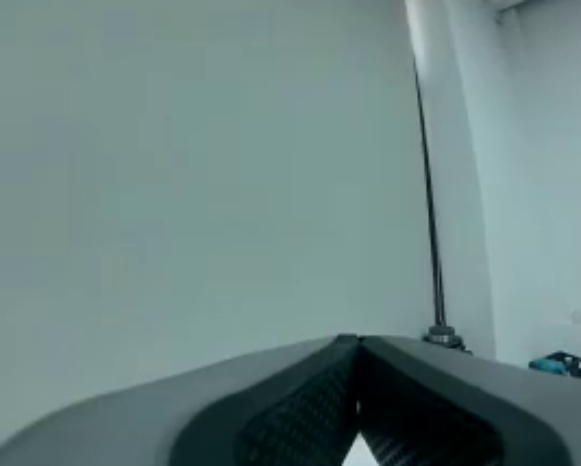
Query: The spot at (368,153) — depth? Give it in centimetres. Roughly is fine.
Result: 121 centimetres.
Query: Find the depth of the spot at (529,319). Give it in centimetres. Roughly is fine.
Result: 157 centimetres.
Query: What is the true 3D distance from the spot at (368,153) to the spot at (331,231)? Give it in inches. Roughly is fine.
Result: 14 inches.
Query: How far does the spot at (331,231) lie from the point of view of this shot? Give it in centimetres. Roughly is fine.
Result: 108 centimetres.
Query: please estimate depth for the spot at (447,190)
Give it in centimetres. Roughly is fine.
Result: 142 centimetres.
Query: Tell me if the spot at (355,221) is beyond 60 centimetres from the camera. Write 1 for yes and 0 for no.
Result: 1
